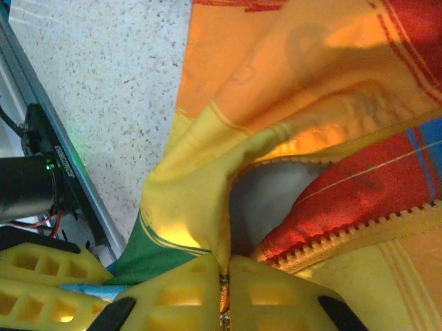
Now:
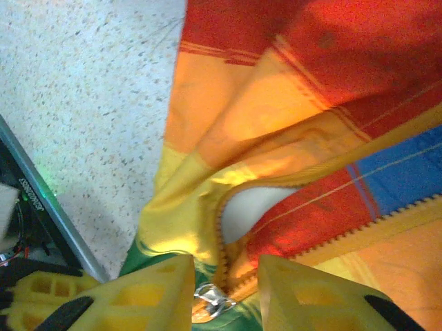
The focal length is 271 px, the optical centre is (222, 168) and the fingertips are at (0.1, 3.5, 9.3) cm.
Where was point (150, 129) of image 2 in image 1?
[166, 98]
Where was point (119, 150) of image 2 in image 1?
[137, 120]
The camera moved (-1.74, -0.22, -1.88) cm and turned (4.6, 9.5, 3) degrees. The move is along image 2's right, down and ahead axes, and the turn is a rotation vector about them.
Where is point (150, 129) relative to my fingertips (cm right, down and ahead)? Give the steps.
Match in image 1: (166, 98)
Lens distortion: small
Corrected for the turn = (166, 98) rotated by (-4.6, -9.5, -3) degrees = (115, 122)
Shift in x = 115 - 150 = -35 px
Pixels from centre = 115 - 222 = -107 px
Depth = (focal length * move right - pixels from centre * move ahead) / shift = (271 * (-1.74) - (-107) * (-1.88)) / (-35) = (-471.54 - 201.16) / (-35) = -672.7 / (-35) = 19.2 cm
Right of the camera = (x - centre x) * depth / focal length = (150 - 222) * 19.2 / 271 = -5.1 cm
Down from the camera = (y - centre y) * depth / focal length = (129 - 168) * 19.2 / 271 = -2.8 cm
From the fingertips = (right, down, depth) - fingertips = (-5.1, -2.8, 19.2) - (0.1, 3.5, 9.3) = (-5.2, -6.3, 9.9) cm
If I closed now, would that point be between the fingertips? no
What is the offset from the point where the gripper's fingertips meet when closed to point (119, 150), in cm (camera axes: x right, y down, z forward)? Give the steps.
Match in image 1: (137, 120)
Lens distortion: small
Corrected for the turn = (137, 120) rotated by (-4.6, -9.5, -3) degrees = (84, 146)
Shift in x = 84 - 119 = -35 px
Pixels from centre = 84 - 222 = -138 px
Depth = (focal length * move right - pixels from centre * move ahead) / shift = (271 * (-1.74) - (-138) * (-1.88)) / (-35) = (-471.54 - 259.44) / (-35) = -730.98 / (-35) = 20.9 cm
Right of the camera = (x - centre x) * depth / focal length = (119 - 222) * 20.9 / 271 = -7.9 cm
Down from the camera = (y - centre y) * depth / focal length = (150 - 168) * 20.9 / 271 = -1.4 cm
From the fingertips = (right, down, depth) - fingertips = (-7.9, -1.4, 20.9) - (0.1, 3.5, 9.3) = (-8.0, -4.9, 11.6) cm
If I closed now, would that point be between the fingertips? no
